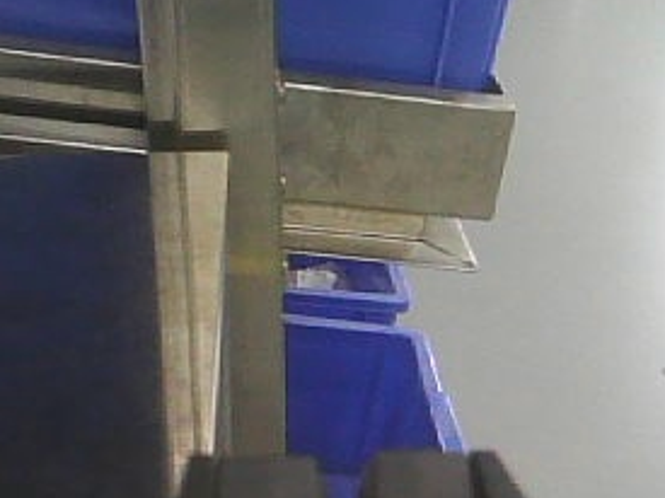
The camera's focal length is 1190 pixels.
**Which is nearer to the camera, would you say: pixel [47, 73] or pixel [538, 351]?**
Pixel [47, 73]

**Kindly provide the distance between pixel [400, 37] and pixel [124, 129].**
6.2 inches

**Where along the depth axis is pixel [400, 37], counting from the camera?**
25.3 inches

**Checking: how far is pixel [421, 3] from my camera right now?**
25.0 inches

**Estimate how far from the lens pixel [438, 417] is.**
47.0 inches

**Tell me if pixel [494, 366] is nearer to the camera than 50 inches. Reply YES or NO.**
NO

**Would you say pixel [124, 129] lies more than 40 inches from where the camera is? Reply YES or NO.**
NO

